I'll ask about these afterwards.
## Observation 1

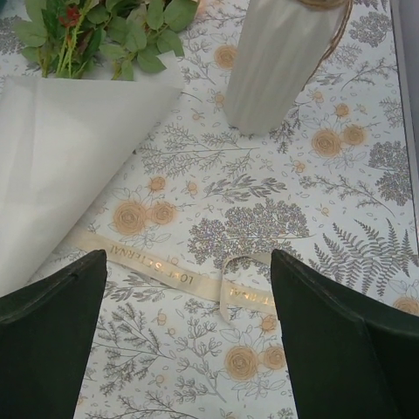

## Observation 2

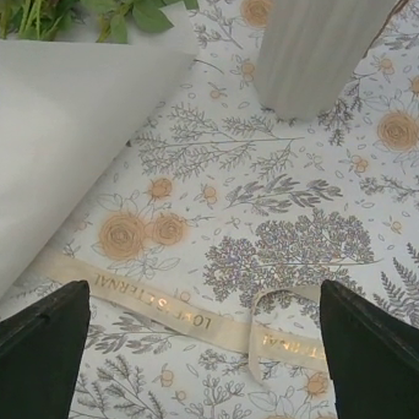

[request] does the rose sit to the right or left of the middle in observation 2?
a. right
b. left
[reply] a
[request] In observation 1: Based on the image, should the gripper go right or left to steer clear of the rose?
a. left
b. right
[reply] a
